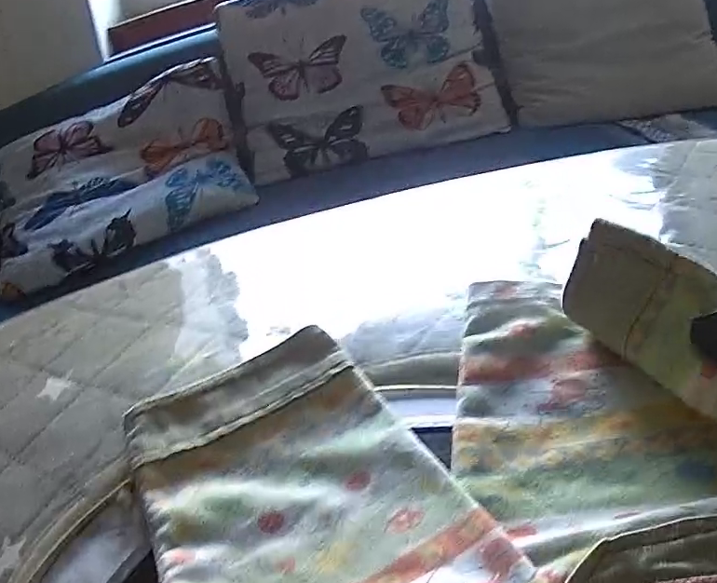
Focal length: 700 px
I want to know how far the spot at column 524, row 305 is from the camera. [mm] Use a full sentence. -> From the lens, the spot at column 524, row 305 is about 300 mm away.
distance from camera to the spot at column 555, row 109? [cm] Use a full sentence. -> The range from the camera to the spot at column 555, row 109 is 160 cm.
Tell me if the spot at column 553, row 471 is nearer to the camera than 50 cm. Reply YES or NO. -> YES.
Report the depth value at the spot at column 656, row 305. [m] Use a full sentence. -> The spot at column 656, row 305 is at a depth of 0.23 m.
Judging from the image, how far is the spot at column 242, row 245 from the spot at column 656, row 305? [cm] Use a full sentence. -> The real-world distance between the spot at column 242, row 245 and the spot at column 656, row 305 is approximately 28 cm.
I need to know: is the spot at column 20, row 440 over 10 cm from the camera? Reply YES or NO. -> YES.
